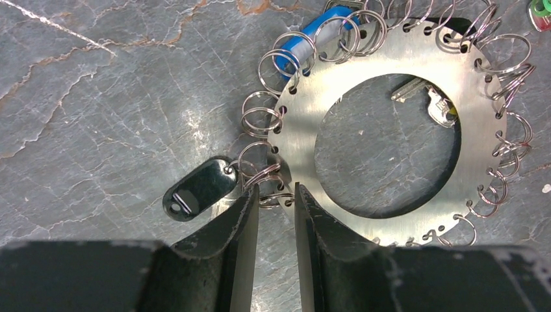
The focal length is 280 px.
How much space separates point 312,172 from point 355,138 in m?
0.032

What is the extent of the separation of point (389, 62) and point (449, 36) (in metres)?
0.034

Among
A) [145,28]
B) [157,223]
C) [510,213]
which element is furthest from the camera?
[510,213]

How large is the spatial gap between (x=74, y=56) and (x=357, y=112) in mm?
152

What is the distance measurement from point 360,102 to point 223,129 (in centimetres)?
7.9

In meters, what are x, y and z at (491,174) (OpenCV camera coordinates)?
(0.129, 0.011, 0.170)

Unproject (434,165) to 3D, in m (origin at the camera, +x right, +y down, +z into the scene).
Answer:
(0.096, 0.005, 0.173)

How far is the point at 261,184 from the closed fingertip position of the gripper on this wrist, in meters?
0.020

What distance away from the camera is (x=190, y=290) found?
0.151 feet

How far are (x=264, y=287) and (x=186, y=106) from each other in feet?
0.406

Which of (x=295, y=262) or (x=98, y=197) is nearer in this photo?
(x=98, y=197)

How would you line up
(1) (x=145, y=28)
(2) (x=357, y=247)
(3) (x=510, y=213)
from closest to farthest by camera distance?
1. (2) (x=357, y=247)
2. (1) (x=145, y=28)
3. (3) (x=510, y=213)

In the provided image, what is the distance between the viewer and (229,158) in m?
0.161

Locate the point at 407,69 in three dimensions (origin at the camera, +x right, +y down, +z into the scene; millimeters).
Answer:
(69, -47, 151)

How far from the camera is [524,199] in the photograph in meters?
0.185

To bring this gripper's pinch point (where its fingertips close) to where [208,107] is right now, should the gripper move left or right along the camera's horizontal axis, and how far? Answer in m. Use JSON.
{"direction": "left", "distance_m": 0.037}

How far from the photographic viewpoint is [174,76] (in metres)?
0.147

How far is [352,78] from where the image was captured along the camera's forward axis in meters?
0.151

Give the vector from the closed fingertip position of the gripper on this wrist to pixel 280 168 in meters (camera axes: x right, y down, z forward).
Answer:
(0.002, -0.012, 0.012)

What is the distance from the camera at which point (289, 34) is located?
0.477 feet

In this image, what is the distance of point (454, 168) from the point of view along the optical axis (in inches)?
6.70

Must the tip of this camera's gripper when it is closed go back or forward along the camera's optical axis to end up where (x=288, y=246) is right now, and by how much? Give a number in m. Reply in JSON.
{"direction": "forward", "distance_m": 0.028}

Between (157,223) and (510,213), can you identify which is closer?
(157,223)

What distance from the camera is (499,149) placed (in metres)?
0.166

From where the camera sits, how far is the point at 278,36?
0.484ft

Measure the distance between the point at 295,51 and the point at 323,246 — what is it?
10.7cm
